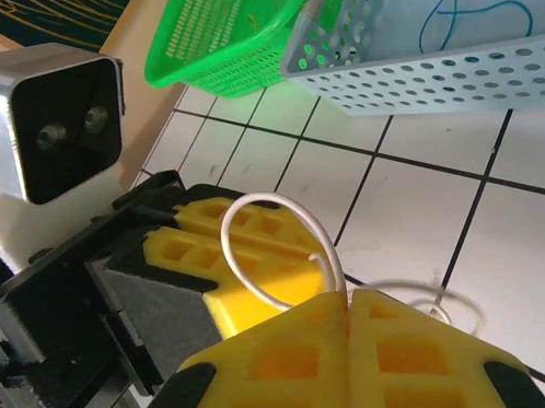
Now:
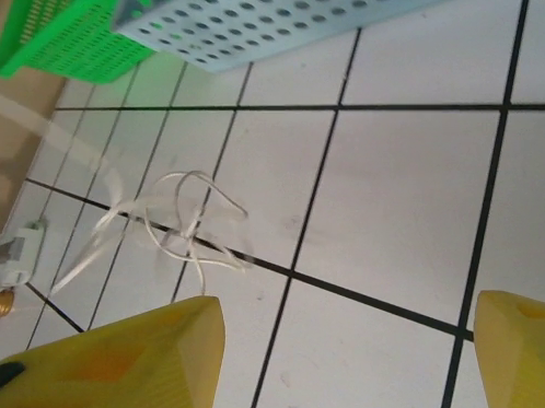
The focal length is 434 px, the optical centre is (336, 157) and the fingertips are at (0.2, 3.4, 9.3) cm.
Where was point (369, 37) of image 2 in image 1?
[520, 119]
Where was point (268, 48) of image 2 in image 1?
[416, 109]
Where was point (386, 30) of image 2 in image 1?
[540, 116]
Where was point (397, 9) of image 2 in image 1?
out of view
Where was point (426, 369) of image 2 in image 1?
out of view
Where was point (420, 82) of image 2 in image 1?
out of view
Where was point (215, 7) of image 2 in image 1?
[388, 75]
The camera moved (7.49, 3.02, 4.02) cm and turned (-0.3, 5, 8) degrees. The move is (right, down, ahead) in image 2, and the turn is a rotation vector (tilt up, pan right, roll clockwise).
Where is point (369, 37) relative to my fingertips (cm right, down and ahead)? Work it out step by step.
Same point in image 1: (520, 119)
Lens distortion: small
With the camera's turn undone = (520, 119) rotated by (0.3, -5, -8) degrees = (470, 96)
Shift in x = 470 − 369 = 101 px
Pixels from centre = 470 − 336 = 134 px
Depth = (focal length × move right − pixels from centre × move ahead) / shift = (434 × 7.49 − 134 × 4.02) / 101 = (3250.66 − 538.68) / 101 = 2711.98 / 101 = 26.9 cm
Right of the camera = (x − centre x) × depth / focal length = (369 − 336) × 26.9 / 434 = 2.0 cm
Down from the camera = (y − centre y) × depth / focal length = (37 − 157) × 26.9 / 434 = -7.4 cm
From the fingertips = (right, down, depth) − fingertips = (2.0, -7.4, 26.9) − (0.2, 3.4, 9.3) = (1.8, -10.8, 17.6) cm
Between the fingers? no
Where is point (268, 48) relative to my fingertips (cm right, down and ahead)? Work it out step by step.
Same point in image 1: (416, 109)
Lens distortion: small
With the camera's turn undone = (416, 109) rotated by (0.3, -5, -8) degrees = (370, 99)
Shift in x = 370 − 268 = 102 px
Pixels from centre = 370 − 336 = 34 px
Depth = (focal length × move right − pixels from centre × move ahead) / shift = (434 × 7.49 − 34 × 4.02) / 102 = (3250.66 − 136.68) / 102 = 3113.98 / 102 = 30.5 cm
Right of the camera = (x − centre x) × depth / focal length = (268 − 336) × 30.5 / 434 = -4.8 cm
Down from the camera = (y − centre y) × depth / focal length = (48 − 157) × 30.5 / 434 = -7.7 cm
From the fingertips = (right, down, depth) − fingertips = (-4.8, -7.7, 30.5) − (0.2, 3.4, 9.3) = (-5.0, -11.1, 21.2) cm
Between the fingers? no
